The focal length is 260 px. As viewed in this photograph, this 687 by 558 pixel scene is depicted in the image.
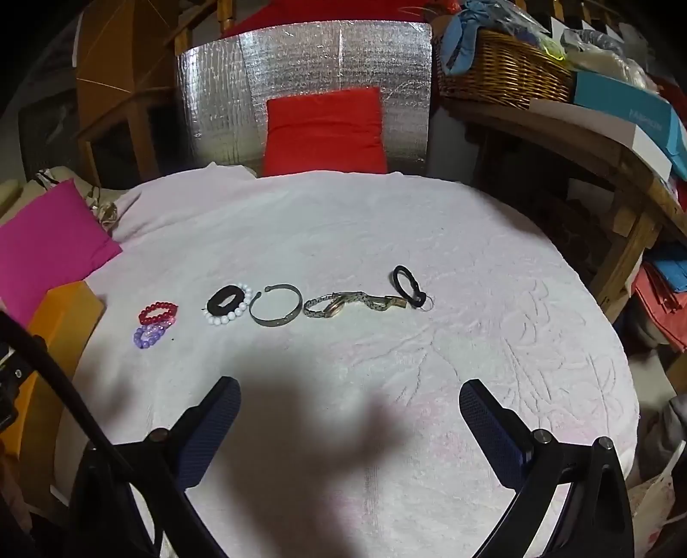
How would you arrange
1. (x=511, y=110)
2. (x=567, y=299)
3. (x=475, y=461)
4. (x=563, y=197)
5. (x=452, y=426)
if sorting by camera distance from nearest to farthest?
(x=475, y=461) → (x=452, y=426) → (x=567, y=299) → (x=511, y=110) → (x=563, y=197)

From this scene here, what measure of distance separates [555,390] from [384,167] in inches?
32.09

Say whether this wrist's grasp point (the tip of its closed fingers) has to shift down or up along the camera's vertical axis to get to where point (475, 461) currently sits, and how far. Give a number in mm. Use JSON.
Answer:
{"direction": "down", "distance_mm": 118}

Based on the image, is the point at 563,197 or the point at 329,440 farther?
the point at 563,197

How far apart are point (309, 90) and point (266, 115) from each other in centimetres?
19.1

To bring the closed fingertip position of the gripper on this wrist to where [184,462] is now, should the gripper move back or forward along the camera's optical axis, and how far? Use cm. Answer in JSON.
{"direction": "back", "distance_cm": 7.3}

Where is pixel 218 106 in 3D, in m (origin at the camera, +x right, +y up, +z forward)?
(-0.508, 0.772, 0.736)

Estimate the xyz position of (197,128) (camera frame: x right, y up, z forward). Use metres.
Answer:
(-0.620, 0.722, 0.786)

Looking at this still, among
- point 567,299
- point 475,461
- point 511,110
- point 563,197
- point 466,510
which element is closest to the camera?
point 466,510

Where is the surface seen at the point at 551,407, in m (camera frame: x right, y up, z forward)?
(0.236, -0.122, 0.219)

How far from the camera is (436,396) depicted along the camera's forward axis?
0.261 meters

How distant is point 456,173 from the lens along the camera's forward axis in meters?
0.911

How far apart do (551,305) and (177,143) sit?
4.438ft

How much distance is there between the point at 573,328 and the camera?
29.7cm

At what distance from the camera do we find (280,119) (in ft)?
2.570

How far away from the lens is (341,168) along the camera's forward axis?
0.787 meters

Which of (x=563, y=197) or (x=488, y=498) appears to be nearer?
(x=488, y=498)

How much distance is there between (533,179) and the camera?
0.687m

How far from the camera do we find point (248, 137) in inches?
33.20

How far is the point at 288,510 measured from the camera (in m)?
0.185

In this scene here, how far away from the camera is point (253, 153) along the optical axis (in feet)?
2.925

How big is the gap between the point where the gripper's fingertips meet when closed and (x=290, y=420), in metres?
0.163

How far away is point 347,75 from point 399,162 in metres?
0.402

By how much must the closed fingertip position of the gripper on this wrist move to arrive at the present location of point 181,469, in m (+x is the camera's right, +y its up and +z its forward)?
(-0.049, -0.012, -0.076)

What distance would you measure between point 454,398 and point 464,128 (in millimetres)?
978

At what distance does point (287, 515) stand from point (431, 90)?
1141mm
